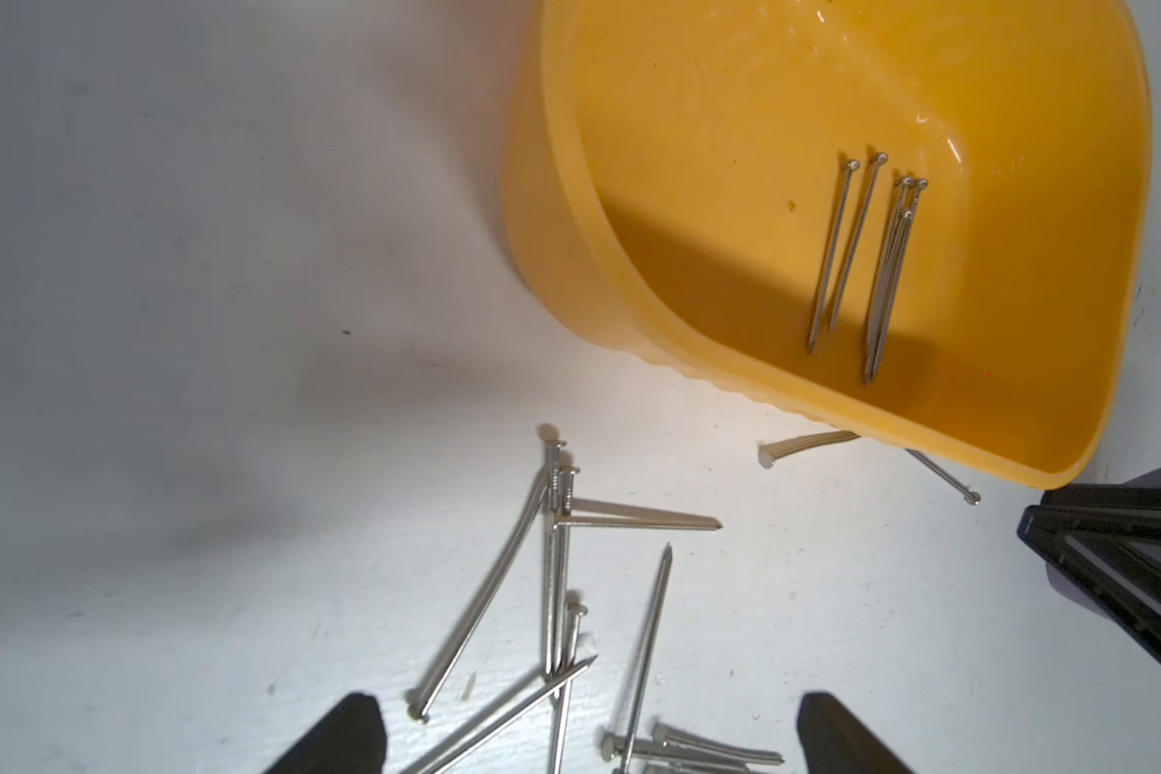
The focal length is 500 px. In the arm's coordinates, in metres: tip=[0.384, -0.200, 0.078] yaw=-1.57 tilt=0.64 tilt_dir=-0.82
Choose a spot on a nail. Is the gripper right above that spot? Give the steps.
Nail: pixel (667, 558)
Spot straight below the gripper: (494, 602)
Offset right in the image: about 0.064 m
Offset up in the image: about 0.004 m
Image right, in the arm's axes = (cos(yaw), sin(yaw)) = (cos(-1.57), sin(-1.57)) = (0.001, -1.000)
Image up, in the arm's axes = (-sin(yaw), cos(yaw)) = (1.000, 0.001)
Move = offset right * image right + offset up * image up = 0.064 * (0.001, -1.000) + 0.004 * (1.000, 0.001) = (0.004, -0.064) m
Target = tip + move = (0.384, -0.200) + (0.004, -0.064) = (0.388, -0.264) m
Length of the move = sqrt(0.004^2 + (-0.064)^2) = 0.064 m
Lined up (within 0.02 m)? 0.064 >= 0.02, so no
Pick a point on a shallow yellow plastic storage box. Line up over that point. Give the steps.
Shallow yellow plastic storage box: pixel (692, 112)
Spot straight below the gripper: (494, 602)
Offset right in the image: about 0.069 m
Offset up in the image: about 0.149 m
Image right, in the arm's axes = (cos(yaw), sin(yaw)) = (cos(-1.57), sin(-1.57)) = (0.001, -1.000)
Image up, in the arm's axes = (-sin(yaw), cos(yaw)) = (1.000, 0.001)
Move = offset right * image right + offset up * image up = 0.069 * (0.001, -1.000) + 0.149 * (1.000, 0.001) = (0.149, -0.069) m
Target = tip + move = (0.384, -0.200) + (0.149, -0.069) = (0.533, -0.269) m
Length of the move = sqrt(0.149^2 + (-0.069)^2) = 0.164 m
Lined up to begin with (within 0.02 m)? 0.164 >= 0.02, so no
